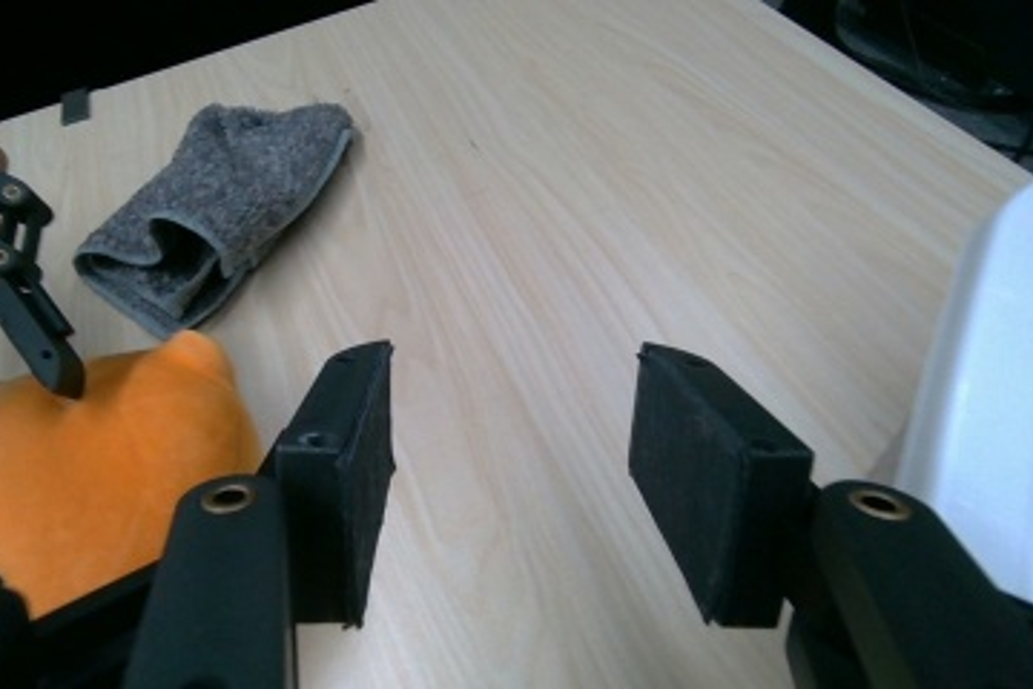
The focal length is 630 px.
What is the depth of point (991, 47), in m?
1.288
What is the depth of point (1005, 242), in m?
0.155
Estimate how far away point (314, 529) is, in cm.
7.3
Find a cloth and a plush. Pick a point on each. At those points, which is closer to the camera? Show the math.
Cloth: pixel (156, 236), depth ~ 33.3 cm
Plush: pixel (53, 477), depth ~ 18.6 cm
Comparison: 18.6 < 33.3
Closer to the camera: plush
